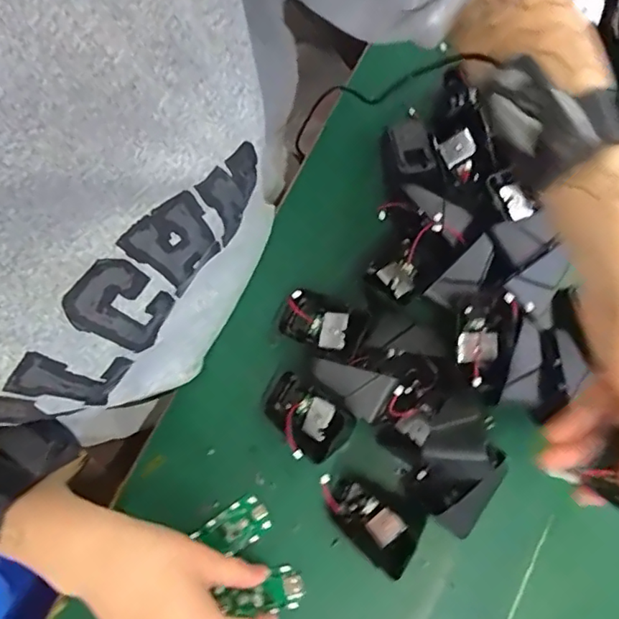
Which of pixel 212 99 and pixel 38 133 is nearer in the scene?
pixel 38 133

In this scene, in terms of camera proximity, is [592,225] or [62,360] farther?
[592,225]

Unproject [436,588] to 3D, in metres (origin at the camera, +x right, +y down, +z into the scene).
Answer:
(0.094, 0.207, 0.394)

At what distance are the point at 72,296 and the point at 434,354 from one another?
252 millimetres

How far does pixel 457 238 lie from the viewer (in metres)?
0.41

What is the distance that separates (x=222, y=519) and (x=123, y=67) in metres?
0.32

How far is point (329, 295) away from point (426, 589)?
9.06 inches

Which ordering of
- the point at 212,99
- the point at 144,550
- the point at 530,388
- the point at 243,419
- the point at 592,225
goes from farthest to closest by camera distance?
the point at 243,419
the point at 530,388
the point at 144,550
the point at 592,225
the point at 212,99

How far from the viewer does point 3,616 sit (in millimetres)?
499

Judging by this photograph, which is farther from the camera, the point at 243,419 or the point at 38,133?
the point at 243,419

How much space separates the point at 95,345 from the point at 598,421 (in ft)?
0.91

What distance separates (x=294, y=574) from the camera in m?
0.39

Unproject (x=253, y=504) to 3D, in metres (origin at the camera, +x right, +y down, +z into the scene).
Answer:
(-0.043, 0.150, 0.409)

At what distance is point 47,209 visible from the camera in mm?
225

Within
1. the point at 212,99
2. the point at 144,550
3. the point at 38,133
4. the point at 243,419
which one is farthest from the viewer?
the point at 243,419

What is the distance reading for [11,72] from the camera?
0.602 feet

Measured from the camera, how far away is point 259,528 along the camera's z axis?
0.40 m

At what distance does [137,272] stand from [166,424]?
0.630ft

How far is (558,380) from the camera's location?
39.0 cm

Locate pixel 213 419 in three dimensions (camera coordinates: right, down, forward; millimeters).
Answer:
(-77, 89, 429)

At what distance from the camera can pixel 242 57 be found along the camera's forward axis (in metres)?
0.27

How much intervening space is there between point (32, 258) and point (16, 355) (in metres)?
0.05

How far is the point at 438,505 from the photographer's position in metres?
0.38
